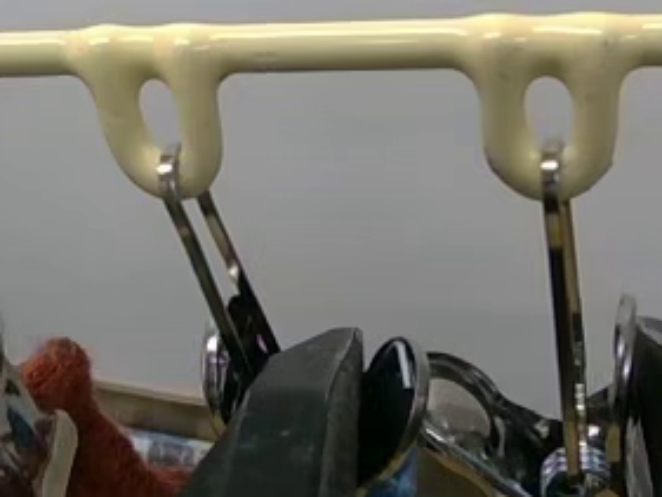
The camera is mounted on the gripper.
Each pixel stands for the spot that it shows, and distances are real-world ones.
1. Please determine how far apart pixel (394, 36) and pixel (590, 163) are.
1.1 in.
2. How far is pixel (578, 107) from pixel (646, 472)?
1.7 in.
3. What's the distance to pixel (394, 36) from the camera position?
4.3 in.
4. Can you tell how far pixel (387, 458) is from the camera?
4.0 in.
